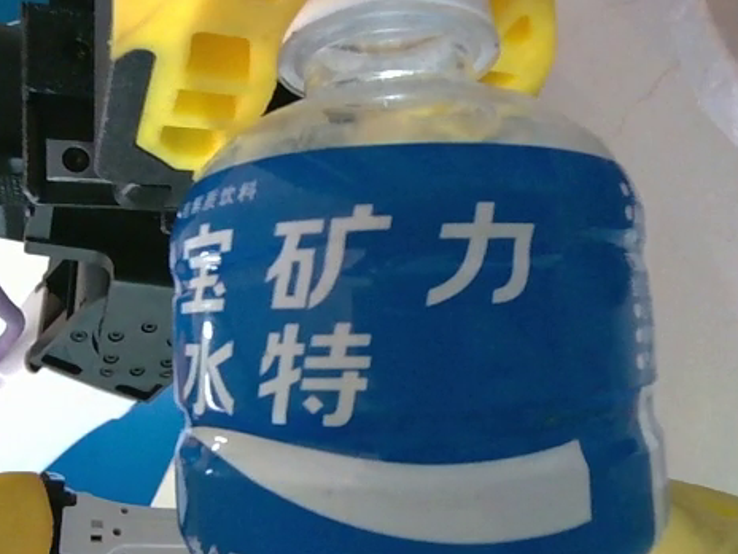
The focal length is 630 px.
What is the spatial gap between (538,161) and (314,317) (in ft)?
0.093

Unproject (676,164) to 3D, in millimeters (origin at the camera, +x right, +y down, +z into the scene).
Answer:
(249, -91, 523)

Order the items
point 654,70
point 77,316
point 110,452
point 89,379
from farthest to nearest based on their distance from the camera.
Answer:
1. point 110,452
2. point 654,70
3. point 89,379
4. point 77,316

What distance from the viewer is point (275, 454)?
0.061m

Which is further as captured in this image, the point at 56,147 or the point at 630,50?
the point at 630,50

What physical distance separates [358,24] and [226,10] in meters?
0.019

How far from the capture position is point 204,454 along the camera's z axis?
2.66 inches

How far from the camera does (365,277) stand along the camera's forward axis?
0.199 feet

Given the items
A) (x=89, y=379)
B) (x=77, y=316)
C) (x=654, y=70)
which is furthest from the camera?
(x=654, y=70)

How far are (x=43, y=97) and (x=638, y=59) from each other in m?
0.571

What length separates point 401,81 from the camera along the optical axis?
0.077 meters

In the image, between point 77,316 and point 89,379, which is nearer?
point 77,316

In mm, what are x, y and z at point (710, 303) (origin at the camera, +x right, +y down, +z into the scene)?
(247, 19, 468)

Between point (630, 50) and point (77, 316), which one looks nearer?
point (77, 316)

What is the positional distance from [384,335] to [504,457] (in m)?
0.016

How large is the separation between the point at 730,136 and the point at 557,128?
0.467 ft

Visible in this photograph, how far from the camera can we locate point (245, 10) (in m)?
0.082

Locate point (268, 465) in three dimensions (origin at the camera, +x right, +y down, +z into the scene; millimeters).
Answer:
(-10, 19, 62)

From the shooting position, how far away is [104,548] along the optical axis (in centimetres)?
40.1

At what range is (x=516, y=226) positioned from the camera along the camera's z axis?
6.3 cm

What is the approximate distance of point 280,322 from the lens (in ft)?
0.208

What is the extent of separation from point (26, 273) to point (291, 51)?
1.925 ft

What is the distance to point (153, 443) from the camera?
77.0 centimetres
